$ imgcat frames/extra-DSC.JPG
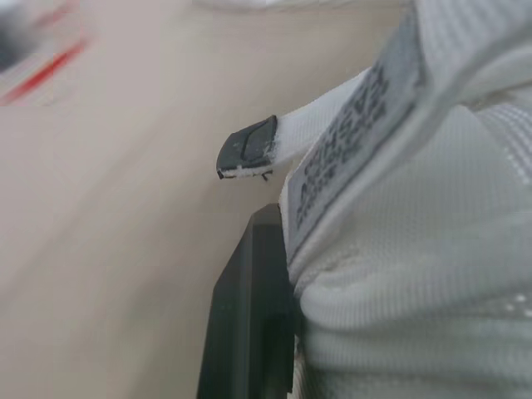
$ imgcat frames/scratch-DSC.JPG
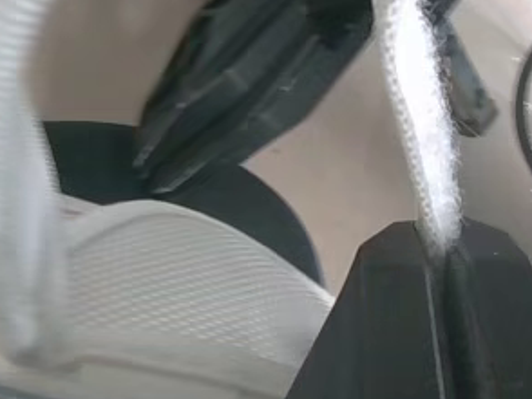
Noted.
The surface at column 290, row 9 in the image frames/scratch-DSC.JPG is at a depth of 166 millimeters.
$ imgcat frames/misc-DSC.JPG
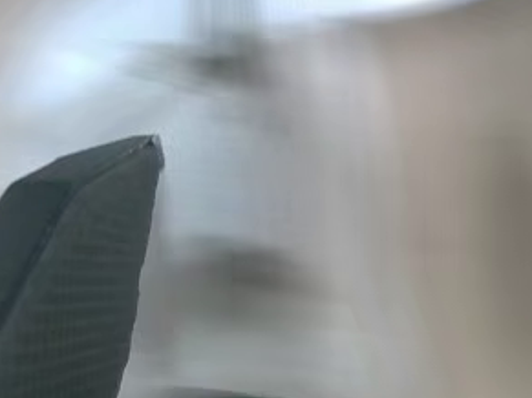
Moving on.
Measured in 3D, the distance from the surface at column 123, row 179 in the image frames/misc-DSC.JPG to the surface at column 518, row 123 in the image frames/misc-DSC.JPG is 102 millimeters.
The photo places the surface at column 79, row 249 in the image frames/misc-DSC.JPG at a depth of 76 millimeters.
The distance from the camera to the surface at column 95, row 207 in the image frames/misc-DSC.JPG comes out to 80 millimeters.
